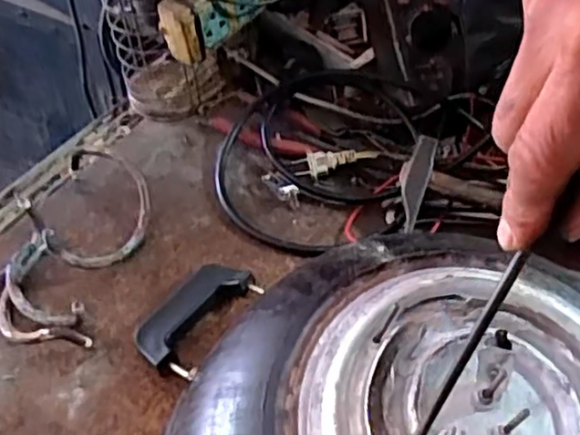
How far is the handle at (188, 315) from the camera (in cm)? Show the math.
Edge pixels: (237, 269), (155, 369)
Real span: about 10.1 cm
Span in the image = sqrt((237 - 155)^2 + (369 - 269)^2) = 129 px
Focal length: about 690 px
Depth = focal length * real span / span in the image = 690 * 10.1 / 129 = 54.0 cm
